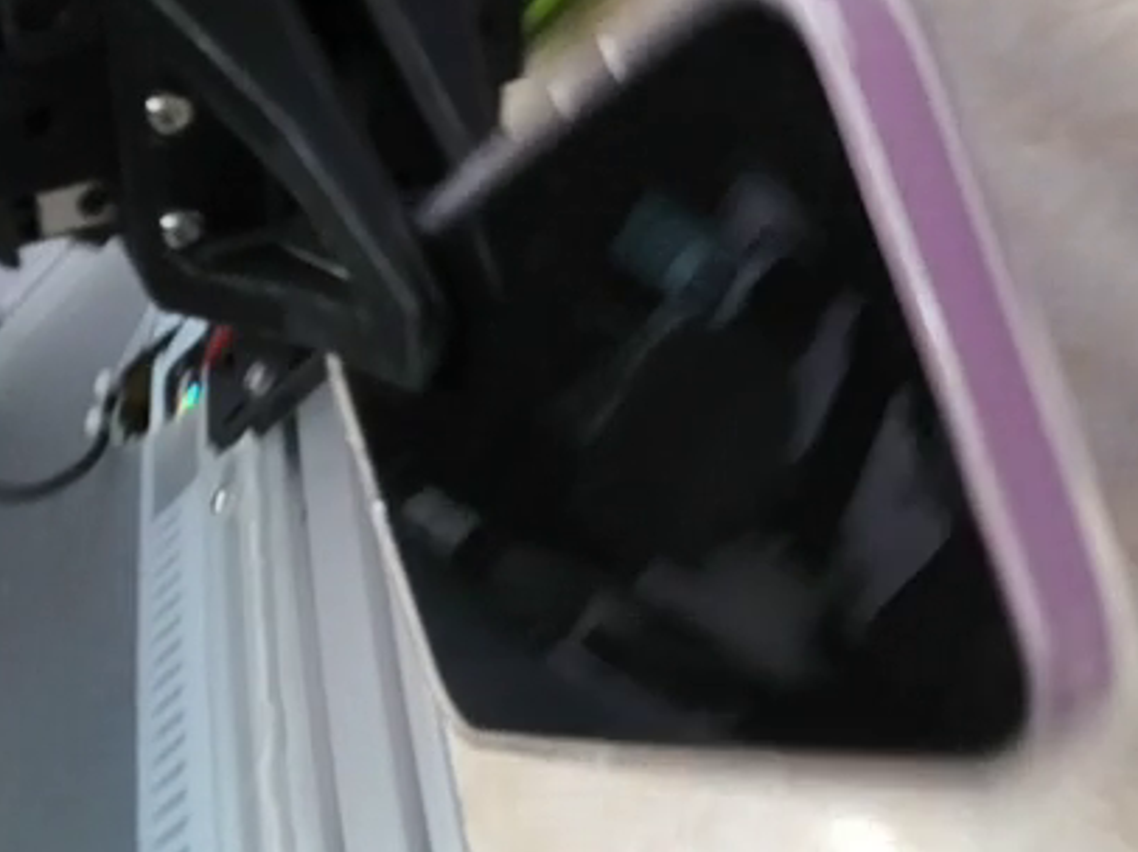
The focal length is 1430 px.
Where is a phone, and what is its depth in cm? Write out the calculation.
Pixel: (738, 483)
Edge pixels: (585, 88), (831, 753)
Size in pixels = √((831 - 585)² + (753 - 88)²) = 709 px
Actual size ≈ 6.8 cm
Distance = focal length · actual size / size in pixels = 1430 · 6.8 / 709 = 13.7 cm
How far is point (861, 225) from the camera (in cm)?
11.0
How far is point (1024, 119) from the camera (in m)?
0.360
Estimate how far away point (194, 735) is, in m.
0.439
